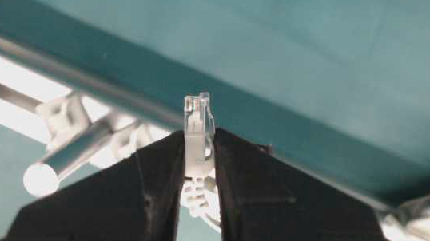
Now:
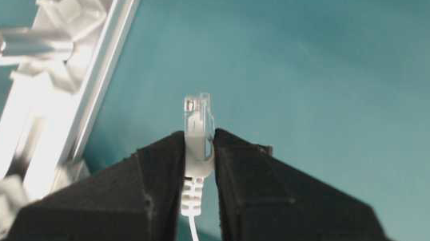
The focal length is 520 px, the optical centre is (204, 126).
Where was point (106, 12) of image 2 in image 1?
out of view
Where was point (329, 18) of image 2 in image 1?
out of view
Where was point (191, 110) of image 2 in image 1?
moved
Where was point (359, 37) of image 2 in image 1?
out of view
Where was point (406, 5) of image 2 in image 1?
out of view
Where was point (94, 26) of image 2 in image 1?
out of view
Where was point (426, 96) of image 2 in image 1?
out of view
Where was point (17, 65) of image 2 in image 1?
out of view
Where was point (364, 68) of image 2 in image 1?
out of view
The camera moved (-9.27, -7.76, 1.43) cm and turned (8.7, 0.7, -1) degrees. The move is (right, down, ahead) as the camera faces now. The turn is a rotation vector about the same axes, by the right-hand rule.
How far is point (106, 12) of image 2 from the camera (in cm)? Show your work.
Same point in image 1: out of view, so can't triangulate
Depth by eye ≈ 20.3 cm
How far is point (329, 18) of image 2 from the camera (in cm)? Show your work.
Same point in image 1: out of view, so can't triangulate
Depth by eye ≈ 21.4 cm
